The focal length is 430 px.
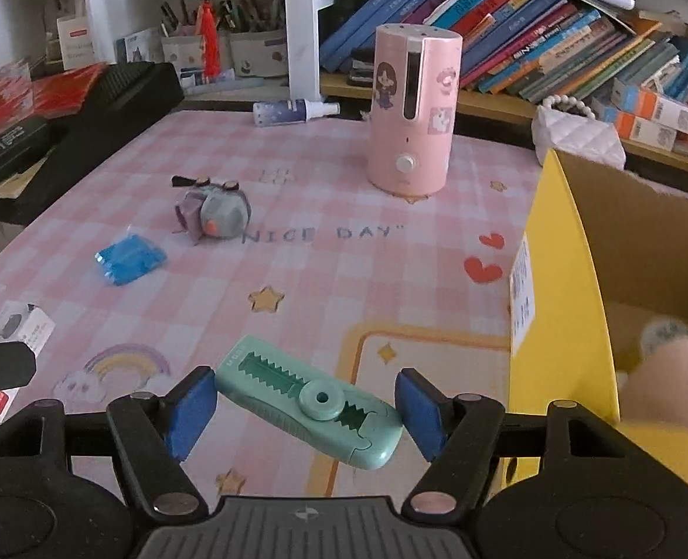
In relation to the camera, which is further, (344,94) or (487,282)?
(344,94)

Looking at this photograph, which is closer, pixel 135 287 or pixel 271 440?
pixel 271 440

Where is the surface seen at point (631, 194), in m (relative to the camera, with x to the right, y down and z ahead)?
(0.212, -0.060, 0.266)

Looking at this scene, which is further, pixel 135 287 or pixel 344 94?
pixel 344 94

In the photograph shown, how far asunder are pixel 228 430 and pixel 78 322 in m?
0.155

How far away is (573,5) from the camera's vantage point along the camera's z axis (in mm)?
474

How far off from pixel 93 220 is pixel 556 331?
1.360ft

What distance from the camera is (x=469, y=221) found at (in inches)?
15.97

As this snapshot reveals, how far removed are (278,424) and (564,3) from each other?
65.6 cm

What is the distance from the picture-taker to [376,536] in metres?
0.052

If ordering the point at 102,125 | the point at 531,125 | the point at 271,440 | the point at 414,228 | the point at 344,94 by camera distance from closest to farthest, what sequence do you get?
the point at 271,440, the point at 414,228, the point at 102,125, the point at 531,125, the point at 344,94

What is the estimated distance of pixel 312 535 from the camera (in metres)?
0.051

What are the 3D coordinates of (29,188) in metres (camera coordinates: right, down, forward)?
(-0.376, -0.110, 0.419)

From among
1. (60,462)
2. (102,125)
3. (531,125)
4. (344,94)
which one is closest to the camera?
(60,462)

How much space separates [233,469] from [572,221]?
22.4 cm

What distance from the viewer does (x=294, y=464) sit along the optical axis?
22.3 cm

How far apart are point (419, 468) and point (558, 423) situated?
0.165 metres

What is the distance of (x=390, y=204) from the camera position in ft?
1.385

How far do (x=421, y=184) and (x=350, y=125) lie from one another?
20.0 cm

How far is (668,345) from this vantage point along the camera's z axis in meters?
0.178

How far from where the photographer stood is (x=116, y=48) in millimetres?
673

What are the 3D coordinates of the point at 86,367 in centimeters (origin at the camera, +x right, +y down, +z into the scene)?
(-17.5, 6.1, 25.9)

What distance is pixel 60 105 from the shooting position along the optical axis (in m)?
0.517
